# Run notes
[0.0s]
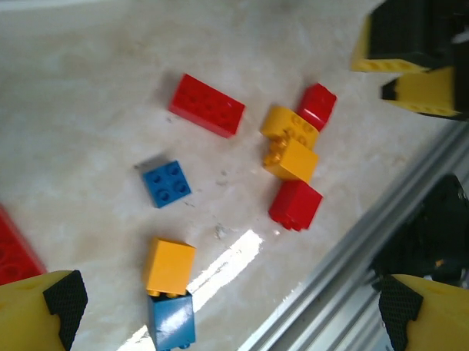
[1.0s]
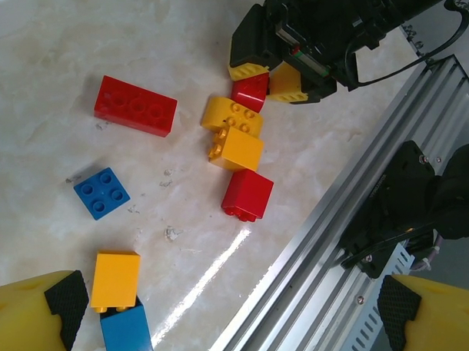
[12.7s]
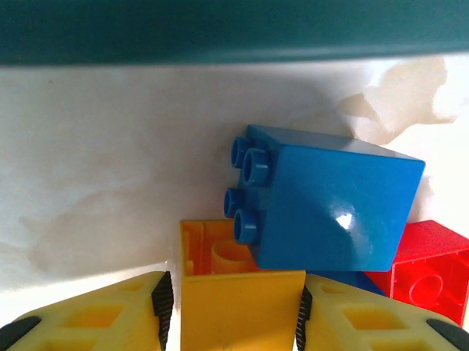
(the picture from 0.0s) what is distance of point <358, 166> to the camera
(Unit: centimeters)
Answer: 37.0 centimeters
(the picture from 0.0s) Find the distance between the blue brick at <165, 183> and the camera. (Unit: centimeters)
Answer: 25.2 centimeters
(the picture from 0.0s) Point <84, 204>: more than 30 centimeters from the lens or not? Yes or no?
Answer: no
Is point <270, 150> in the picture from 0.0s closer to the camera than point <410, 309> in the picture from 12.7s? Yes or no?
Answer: no
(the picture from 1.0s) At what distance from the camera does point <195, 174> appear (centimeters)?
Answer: 29.5 centimeters
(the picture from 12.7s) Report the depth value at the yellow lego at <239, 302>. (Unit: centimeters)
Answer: 7.4 centimeters
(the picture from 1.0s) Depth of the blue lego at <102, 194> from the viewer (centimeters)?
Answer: 23.8 centimeters
